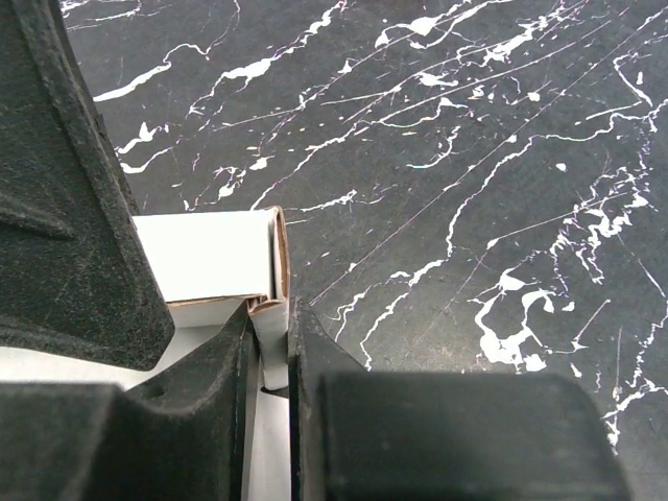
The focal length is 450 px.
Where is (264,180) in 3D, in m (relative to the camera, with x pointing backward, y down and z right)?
(-0.213, -0.033, -0.033)

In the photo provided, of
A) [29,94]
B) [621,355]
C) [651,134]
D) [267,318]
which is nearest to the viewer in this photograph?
[29,94]

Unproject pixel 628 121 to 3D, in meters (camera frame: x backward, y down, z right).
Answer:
(-0.248, -0.067, 0.153)

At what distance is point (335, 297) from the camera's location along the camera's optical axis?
185 millimetres

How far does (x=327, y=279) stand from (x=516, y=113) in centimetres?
14.1

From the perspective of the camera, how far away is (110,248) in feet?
0.28

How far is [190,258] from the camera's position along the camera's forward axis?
3.99 inches

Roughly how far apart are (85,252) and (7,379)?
0.11 metres

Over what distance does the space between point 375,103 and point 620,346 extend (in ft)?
0.52

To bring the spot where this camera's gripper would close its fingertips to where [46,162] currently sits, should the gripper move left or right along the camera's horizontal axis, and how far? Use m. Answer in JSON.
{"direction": "left", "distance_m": 0.028}

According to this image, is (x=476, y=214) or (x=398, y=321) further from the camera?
(x=476, y=214)

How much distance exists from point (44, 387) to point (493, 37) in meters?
0.30

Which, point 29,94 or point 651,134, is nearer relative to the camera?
point 29,94

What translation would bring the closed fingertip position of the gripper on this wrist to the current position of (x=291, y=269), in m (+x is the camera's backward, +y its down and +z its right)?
(-0.042, -0.011, 0.002)

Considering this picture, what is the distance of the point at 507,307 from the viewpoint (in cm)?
18.9

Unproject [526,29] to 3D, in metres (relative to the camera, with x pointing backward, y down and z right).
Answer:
(-0.282, -0.133, 0.115)

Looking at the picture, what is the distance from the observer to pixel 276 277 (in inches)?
4.09

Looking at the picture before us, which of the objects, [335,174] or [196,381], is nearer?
[196,381]

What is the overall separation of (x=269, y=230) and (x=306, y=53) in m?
0.19

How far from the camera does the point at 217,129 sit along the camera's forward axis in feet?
0.74

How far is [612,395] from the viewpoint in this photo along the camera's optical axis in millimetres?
174

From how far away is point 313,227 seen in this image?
0.661 ft

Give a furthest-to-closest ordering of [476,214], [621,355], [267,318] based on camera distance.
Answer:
[476,214] → [621,355] → [267,318]

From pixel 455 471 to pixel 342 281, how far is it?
0.16 meters

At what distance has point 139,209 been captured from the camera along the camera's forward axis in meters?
0.20

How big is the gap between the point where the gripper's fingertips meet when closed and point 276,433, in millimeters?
45

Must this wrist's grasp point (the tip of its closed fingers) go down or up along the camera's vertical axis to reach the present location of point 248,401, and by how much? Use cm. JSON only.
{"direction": "down", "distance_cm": 2.0}
